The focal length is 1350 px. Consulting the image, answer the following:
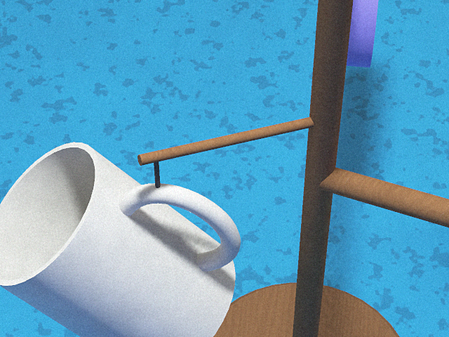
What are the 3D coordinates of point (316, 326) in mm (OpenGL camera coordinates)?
(55, -94, -804)

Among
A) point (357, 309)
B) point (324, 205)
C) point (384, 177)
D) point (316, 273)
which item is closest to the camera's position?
point (324, 205)

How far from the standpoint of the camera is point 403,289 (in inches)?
36.02

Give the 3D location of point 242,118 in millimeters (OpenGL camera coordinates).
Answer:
(13, 37, -1007)

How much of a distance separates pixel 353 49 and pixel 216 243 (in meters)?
0.162

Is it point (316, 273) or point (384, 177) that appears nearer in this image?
point (316, 273)

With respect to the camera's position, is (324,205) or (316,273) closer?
(324,205)

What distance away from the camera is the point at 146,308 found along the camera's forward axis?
0.670 meters

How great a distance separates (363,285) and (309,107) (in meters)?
0.162

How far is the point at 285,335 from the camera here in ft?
2.876

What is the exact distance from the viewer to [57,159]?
699 millimetres

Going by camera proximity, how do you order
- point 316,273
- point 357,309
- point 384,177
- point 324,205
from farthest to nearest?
1. point 384,177
2. point 357,309
3. point 316,273
4. point 324,205

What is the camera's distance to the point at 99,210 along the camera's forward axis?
2.116 feet

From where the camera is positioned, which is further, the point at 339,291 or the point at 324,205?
the point at 339,291

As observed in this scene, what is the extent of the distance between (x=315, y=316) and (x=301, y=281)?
0.037 m

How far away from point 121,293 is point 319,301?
0.532 ft

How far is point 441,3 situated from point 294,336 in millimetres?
377

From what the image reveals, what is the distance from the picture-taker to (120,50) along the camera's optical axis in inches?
41.31

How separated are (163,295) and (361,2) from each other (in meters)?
0.223

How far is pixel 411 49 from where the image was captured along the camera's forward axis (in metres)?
1.050

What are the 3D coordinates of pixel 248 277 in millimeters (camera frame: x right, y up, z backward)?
(17, -74, -921)

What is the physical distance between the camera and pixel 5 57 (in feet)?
3.429

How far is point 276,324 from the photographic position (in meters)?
0.882
